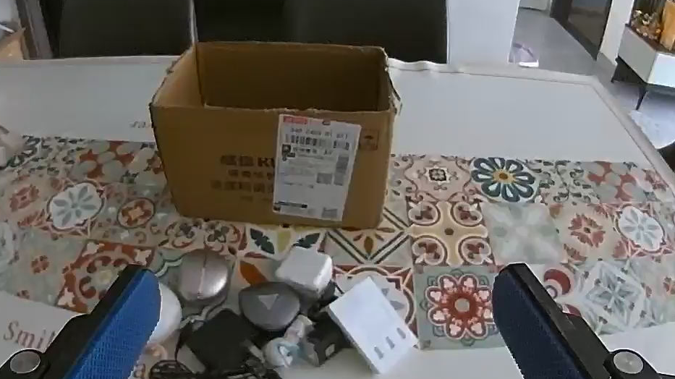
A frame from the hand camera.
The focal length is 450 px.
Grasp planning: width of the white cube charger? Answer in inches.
2.0
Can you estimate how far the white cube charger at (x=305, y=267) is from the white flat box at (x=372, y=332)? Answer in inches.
3.7
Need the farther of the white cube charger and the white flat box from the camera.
white cube charger
